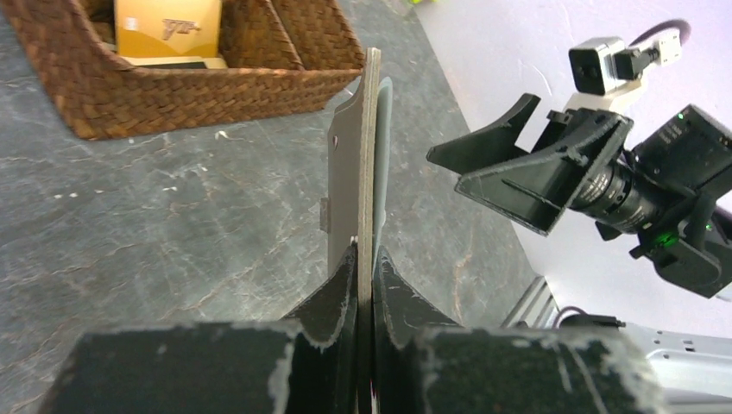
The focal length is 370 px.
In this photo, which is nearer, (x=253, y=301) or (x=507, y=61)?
(x=253, y=301)

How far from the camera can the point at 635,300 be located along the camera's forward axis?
703 mm

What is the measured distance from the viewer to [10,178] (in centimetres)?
20.7

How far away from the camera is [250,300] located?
0.940ft

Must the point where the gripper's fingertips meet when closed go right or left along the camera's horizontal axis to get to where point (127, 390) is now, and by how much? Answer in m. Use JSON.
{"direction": "left", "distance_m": 0.019}

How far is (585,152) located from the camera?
0.883 ft

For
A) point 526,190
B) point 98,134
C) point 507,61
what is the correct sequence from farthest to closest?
1. point 507,61
2. point 526,190
3. point 98,134

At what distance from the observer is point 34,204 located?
21.1 cm

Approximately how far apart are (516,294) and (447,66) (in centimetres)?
50.7

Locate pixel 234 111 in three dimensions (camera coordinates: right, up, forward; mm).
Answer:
(-115, 81, 311)

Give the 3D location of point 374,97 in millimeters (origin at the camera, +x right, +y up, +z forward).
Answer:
(1, 33, 109)

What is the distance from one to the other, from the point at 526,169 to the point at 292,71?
0.652 ft

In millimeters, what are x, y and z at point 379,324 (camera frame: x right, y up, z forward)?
(2, -24, 78)

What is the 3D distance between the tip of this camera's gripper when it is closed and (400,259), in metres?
0.299

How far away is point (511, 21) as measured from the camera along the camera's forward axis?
74.2cm

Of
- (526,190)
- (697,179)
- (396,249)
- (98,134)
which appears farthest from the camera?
(396,249)

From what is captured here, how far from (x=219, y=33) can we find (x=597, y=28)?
65.0cm

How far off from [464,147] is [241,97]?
0.209m

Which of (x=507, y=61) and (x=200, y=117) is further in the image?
(x=507, y=61)

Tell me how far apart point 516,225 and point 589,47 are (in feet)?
1.743

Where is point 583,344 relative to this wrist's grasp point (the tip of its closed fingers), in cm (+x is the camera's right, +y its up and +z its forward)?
(2.1, 0.6, -11.6)

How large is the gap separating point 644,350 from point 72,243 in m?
0.552

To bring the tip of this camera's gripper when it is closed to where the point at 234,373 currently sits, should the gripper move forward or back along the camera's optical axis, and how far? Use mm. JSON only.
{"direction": "back", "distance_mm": 117}

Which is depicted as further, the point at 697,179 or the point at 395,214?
the point at 395,214

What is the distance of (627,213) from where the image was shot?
0.331 meters

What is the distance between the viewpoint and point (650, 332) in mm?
443

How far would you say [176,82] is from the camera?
0.228 meters
